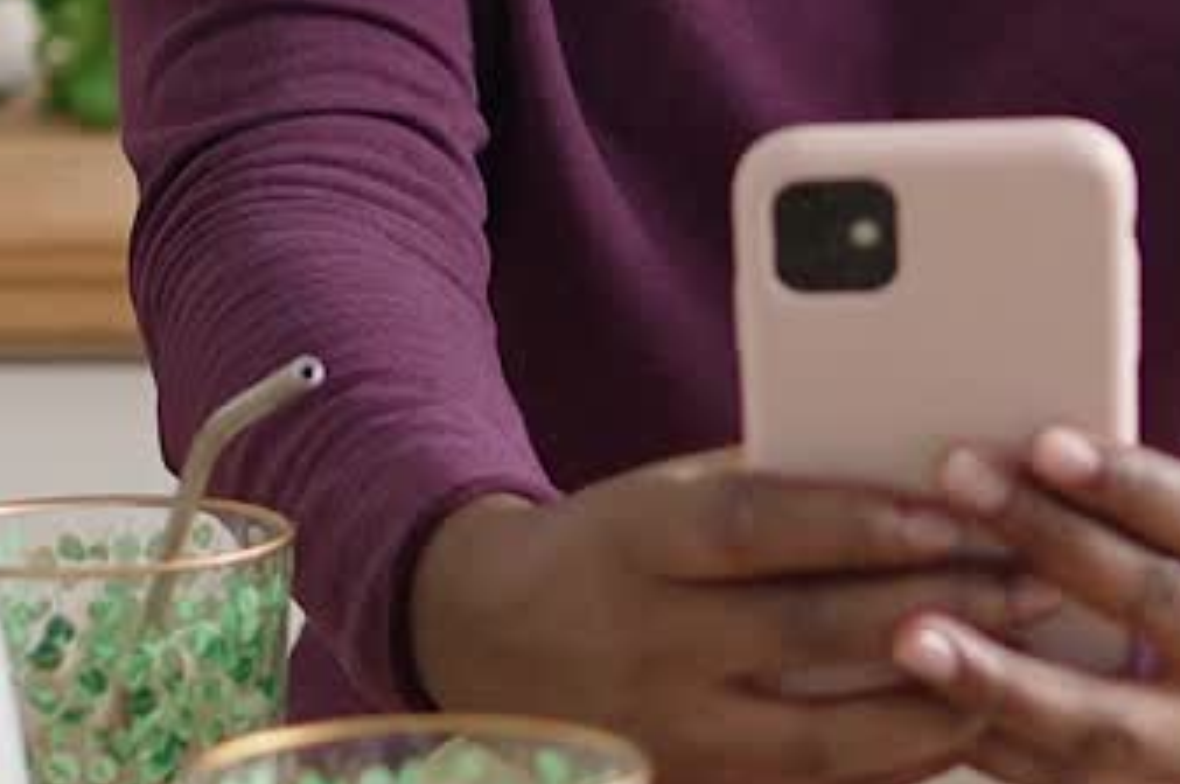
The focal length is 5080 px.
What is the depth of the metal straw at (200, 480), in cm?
112.4
